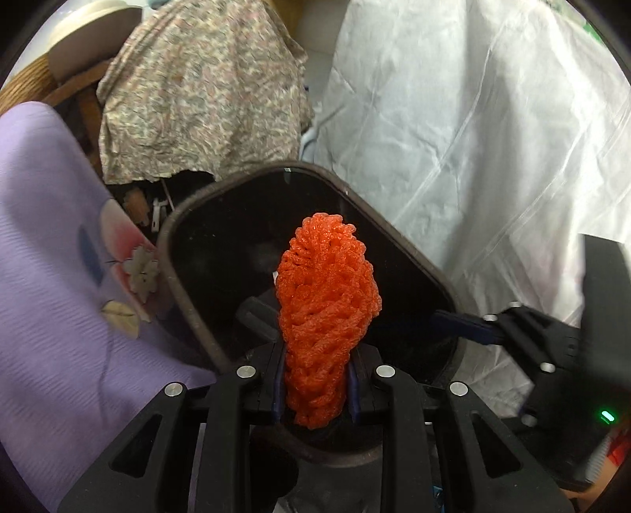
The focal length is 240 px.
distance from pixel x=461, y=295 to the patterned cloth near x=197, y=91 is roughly 69.2 cm
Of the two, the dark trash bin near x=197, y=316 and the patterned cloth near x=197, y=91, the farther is the patterned cloth.
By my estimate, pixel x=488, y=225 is 26.7 cm from the camera.
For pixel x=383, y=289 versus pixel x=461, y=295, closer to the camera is pixel x=383, y=289.
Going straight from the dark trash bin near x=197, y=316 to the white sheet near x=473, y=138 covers 39.1 cm.
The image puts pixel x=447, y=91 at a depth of 24.4 cm.
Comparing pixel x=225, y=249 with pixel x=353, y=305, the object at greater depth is pixel x=225, y=249.
